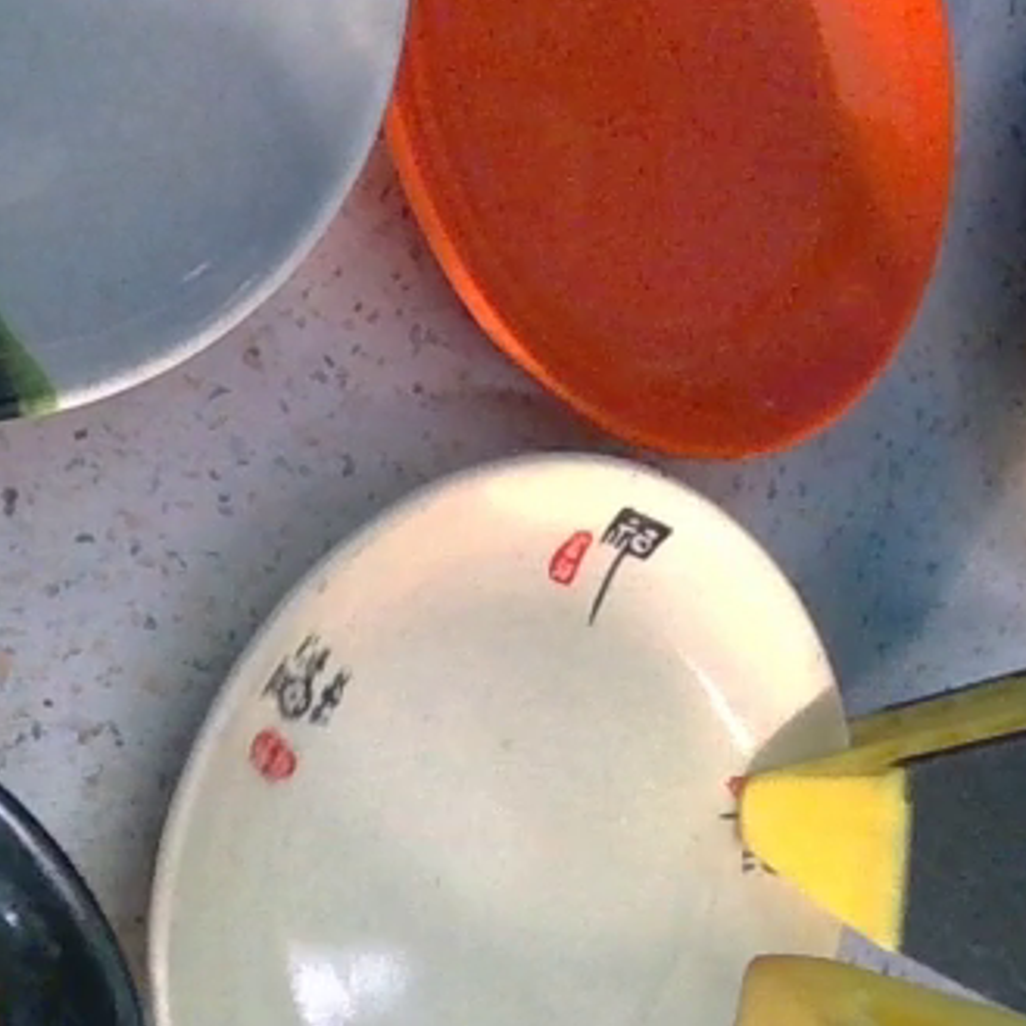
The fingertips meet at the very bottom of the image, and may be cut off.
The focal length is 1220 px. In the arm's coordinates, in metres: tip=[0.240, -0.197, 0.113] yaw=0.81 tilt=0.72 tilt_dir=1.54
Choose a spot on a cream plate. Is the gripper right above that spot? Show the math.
Cream plate: at (463, 912)
Where the gripper would land: (19, 817)
Offset right in the picture ≈ 0.088 m
Offset up in the picture ≈ -0.030 m
Picture right, in the arm's axes = (cos(yaw), sin(yaw)) = (cos(0.81), sin(0.81)) = (0.689, 0.724)
Picture up, in the arm's axes = (-sin(yaw), cos(yaw)) = (-0.724, 0.689)
Move = offset right × picture right + offset up × picture up = 0.088 × (0.689, 0.724) + (-0.030) × (-0.724, 0.689) = (0.082, 0.043) m
New position = tip + move = (0.240, -0.197) + (0.082, 0.043) = (0.322, -0.154) m
Distance to move = √(0.082² + 0.043²) = 0.093 m
Lined up (within 0.02 m)? 0.093 ≥ 0.02, so no
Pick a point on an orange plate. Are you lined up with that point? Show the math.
Orange plate: at (672, 110)
Where the gripper would land: (19, 817)
Offset right in the picture ≈ 0.134 m
Offset up in the picture ≈ 0.125 m
Picture right, in the arm's axes = (cos(yaw), sin(yaw)) = (cos(0.81), sin(0.81)) = (0.689, 0.724)
Picture up, in the arm's axes = (-sin(yaw), cos(yaw)) = (-0.724, 0.689)
Move = offset right × picture right + offset up × picture up = 0.134 × (0.689, 0.724) + 0.125 × (-0.724, 0.689) = (0.002, 0.183) m
New position = tip + move = (0.240, -0.197) + (0.002, 0.183) = (0.242, -0.014) m
Distance to move = √(0.002² + 0.183²) = 0.183 m
Lined up (within 0.02 m)? 0.183 ≥ 0.02, so no
